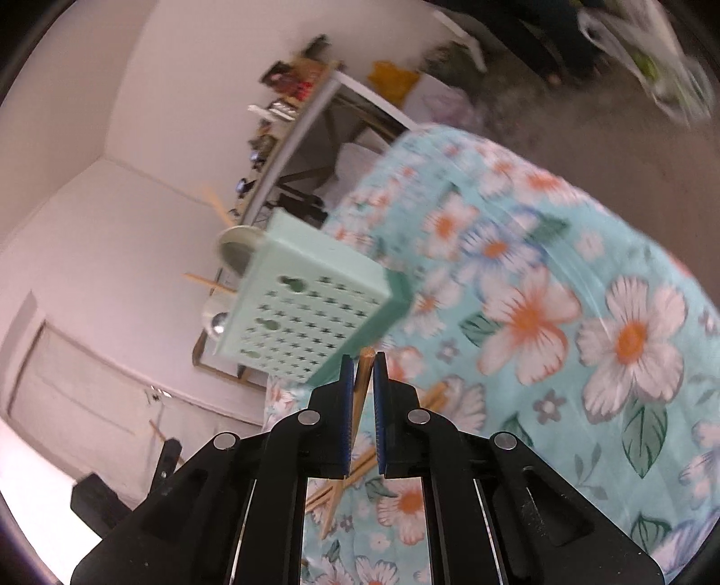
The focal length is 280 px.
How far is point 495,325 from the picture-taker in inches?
6.21

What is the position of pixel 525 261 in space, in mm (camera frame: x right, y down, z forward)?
(97, -21, 151)

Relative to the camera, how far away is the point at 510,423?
121mm

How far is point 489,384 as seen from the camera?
144 millimetres

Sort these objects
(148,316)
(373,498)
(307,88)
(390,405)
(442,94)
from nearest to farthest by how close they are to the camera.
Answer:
(390,405), (373,498), (307,88), (442,94), (148,316)

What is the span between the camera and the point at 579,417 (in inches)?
3.56

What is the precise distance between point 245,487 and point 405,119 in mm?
973

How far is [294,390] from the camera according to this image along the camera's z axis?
362 mm

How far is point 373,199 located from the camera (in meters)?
0.377

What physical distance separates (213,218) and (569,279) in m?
2.661

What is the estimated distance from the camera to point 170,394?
1343 millimetres

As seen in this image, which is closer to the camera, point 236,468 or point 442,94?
point 236,468

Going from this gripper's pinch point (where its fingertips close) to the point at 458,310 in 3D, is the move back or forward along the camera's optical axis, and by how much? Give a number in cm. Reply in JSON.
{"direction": "forward", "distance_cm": 5.8}

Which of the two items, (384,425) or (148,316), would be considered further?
(148,316)

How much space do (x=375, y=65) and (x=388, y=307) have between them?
6.132 ft

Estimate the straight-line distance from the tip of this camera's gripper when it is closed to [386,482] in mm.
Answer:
111

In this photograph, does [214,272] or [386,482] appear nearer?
[386,482]

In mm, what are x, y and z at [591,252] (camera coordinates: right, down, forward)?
(122, -24, 114)

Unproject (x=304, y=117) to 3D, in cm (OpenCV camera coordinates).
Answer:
(-20.7, -58.0, 74.6)

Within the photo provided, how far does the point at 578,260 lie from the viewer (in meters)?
0.120

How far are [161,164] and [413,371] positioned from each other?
9.387ft

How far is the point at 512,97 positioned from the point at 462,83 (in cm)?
50.4

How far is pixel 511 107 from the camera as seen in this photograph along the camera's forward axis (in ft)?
3.151

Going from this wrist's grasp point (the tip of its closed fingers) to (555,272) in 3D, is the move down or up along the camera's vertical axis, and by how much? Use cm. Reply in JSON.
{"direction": "up", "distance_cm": 5.0}

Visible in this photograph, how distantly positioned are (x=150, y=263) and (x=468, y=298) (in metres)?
2.182

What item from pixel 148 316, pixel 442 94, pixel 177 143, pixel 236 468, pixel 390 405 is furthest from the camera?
pixel 177 143

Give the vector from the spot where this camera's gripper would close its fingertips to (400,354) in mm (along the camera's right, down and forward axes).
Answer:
(25, 12, 93)
